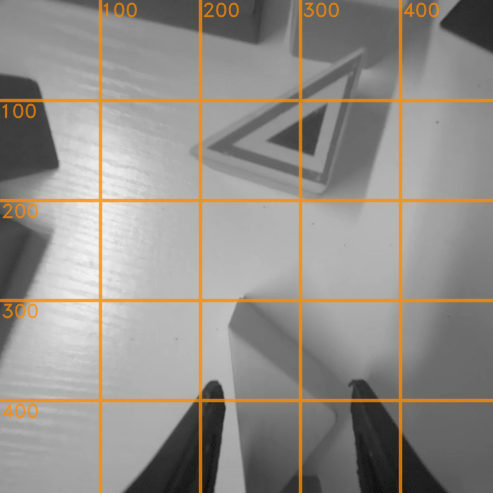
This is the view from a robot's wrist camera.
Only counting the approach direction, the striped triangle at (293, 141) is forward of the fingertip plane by 0.7 in.
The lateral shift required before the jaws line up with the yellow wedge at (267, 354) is 0.2 in left.
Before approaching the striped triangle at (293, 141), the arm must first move 0.1 in right and 3.0 in up.
